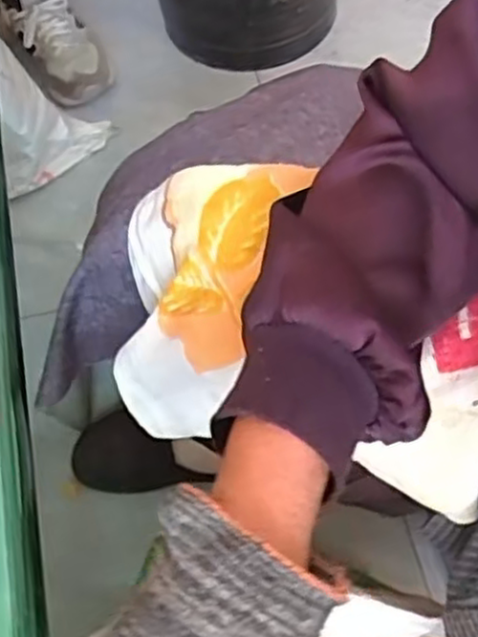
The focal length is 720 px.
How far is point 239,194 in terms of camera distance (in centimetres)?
41.4

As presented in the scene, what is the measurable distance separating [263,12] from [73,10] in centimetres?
35.2

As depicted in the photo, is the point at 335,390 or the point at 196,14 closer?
the point at 335,390

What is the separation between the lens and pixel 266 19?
1029 mm

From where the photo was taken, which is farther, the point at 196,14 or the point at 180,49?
the point at 180,49

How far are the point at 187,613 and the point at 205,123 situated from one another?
0.565m

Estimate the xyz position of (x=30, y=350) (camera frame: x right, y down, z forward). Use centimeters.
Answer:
(-27.4, 3.8, 97.2)

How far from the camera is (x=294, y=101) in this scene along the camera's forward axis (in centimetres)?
69.4

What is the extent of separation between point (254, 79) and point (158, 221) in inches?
31.97

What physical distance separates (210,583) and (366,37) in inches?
43.50

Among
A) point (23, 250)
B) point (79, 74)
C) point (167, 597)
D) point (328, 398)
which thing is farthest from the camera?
point (79, 74)

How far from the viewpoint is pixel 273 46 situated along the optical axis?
109.5cm

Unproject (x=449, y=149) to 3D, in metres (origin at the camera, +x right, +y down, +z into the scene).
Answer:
(0.090, -0.072, 0.299)

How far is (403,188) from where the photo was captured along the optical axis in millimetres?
326

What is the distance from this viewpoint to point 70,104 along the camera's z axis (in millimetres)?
1119

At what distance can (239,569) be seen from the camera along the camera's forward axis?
249mm

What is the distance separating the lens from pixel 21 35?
3.652 feet

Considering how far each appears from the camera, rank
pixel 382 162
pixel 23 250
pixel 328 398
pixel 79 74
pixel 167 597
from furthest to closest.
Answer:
pixel 79 74 > pixel 23 250 > pixel 382 162 > pixel 328 398 > pixel 167 597

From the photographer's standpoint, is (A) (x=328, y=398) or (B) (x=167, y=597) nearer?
(B) (x=167, y=597)

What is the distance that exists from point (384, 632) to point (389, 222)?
353 mm

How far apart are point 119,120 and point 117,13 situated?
304mm

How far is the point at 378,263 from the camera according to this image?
322 mm

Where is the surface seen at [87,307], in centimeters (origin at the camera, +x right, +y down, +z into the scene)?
(-14.7, -1.3, 71.2)
